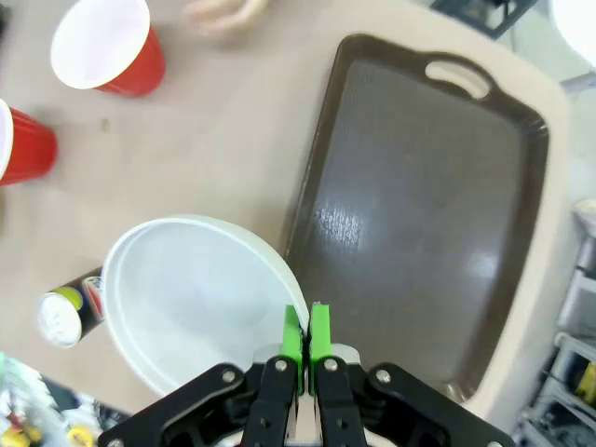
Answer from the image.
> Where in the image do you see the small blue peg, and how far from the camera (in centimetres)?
I can't spot any small blue peg.
